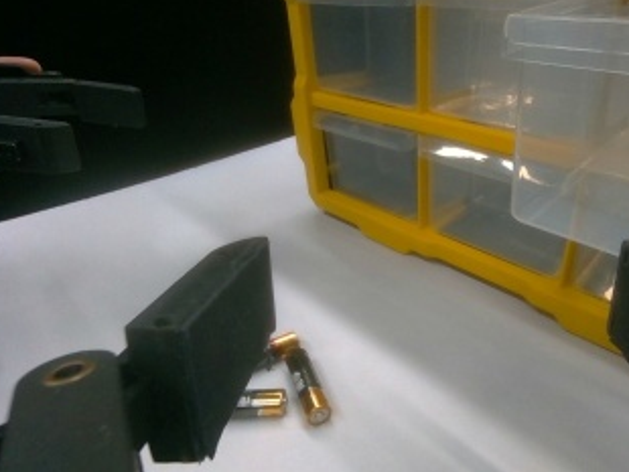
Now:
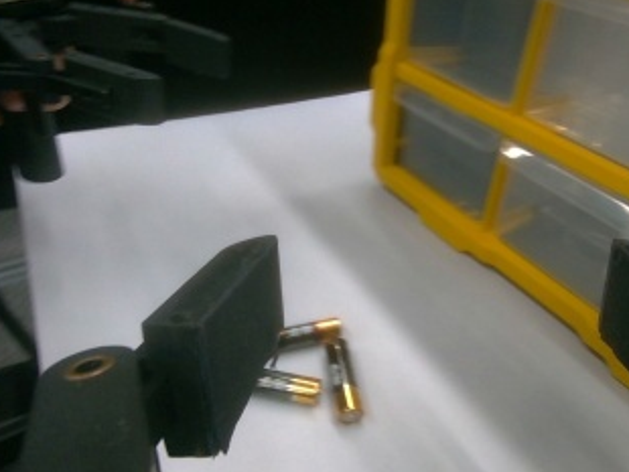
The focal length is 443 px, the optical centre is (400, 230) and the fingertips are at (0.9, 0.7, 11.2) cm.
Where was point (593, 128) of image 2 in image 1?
[499, 111]
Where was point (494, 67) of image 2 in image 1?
[400, 82]
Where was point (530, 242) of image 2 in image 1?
[467, 228]
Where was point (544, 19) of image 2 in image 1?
[426, 21]
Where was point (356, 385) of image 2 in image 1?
[320, 387]
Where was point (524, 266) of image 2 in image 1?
[466, 251]
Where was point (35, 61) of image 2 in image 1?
out of view
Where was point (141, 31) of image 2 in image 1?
[50, 97]
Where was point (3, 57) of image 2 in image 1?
out of view
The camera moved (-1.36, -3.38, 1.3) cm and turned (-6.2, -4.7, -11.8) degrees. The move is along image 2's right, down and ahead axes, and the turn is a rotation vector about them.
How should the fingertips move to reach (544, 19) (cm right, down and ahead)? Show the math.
In image 1: (426, 21)
Lens distortion: small
Without the rotation = (426, 21) rotated by (6.2, 4.7, 11.8) degrees = (516, -29)
Disparity in y = -29 - 19 = -48 px
Pixels from centre = -29 - 230 = -259 px
Depth = (focal length × move down - pixels from centre × move ahead) / disparity = (443 × (-3.38) - (-259) × 1.3) / (-48) = (-1497.34 - (-336.7)) / (-48) = -1160.64 / (-48) = 24.2 cm
Right of the camera ≈ 7.9 cm
Down from the camera ≈ -11.7 cm
Offset = (right, down, depth) - fingertips = (7.9, -11.7, 24.2) - (0.9, 0.7, 11.2) = (7.0, -12.4, 13.0) cm
Between the fingers? no
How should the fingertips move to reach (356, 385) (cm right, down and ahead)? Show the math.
In image 1: (320, 387)
Lens distortion: small
Without the rotation = (320, 387) rotated by (6.2, 4.7, 11.8) degrees = (334, 318)
Disparity in y = 318 - 385 = -67 px
Pixels from centre = 318 - 230 = 88 px
Depth = (focal length × move down - pixels from centre × move ahead) / disparity = (443 × (-3.38) - 88 × 1.3) / (-67) = (-1497.34 - 114.4) / (-67) = -1611.74 / (-67) = 24.1 cm
Right of the camera = (x - centre x) × depth / focal length = (356 - 400) × 24.1 / 443 = -2.4 cm
Down from the camera = (y - centre y) × depth / focal length = (385 - 230) × 24.1 / 443 = 8.4 cm
Offset = (right, down, depth) - fingertips = (-2.4, 8.4, 24.1) - (0.9, 0.7, 11.2) = (-3.3, 7.7, 12.9) cm
Between the fingers? no
